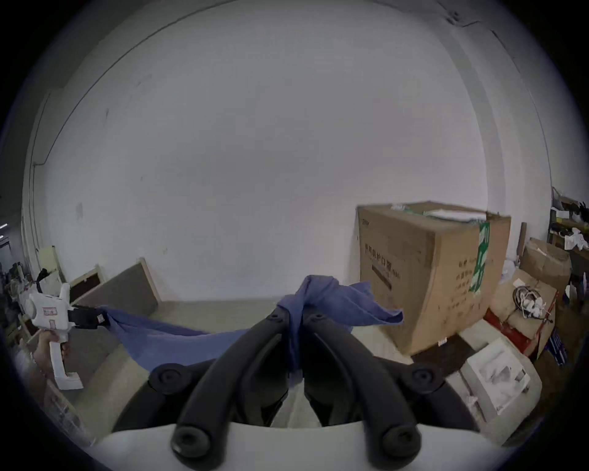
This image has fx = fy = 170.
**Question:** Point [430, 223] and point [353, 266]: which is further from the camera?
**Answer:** point [353, 266]

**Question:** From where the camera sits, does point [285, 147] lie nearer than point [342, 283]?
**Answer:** yep

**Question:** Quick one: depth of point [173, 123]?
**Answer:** 792 mm

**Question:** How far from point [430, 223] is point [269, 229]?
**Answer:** 773 mm

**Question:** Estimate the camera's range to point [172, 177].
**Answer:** 880 mm

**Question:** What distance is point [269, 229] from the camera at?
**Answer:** 968 mm

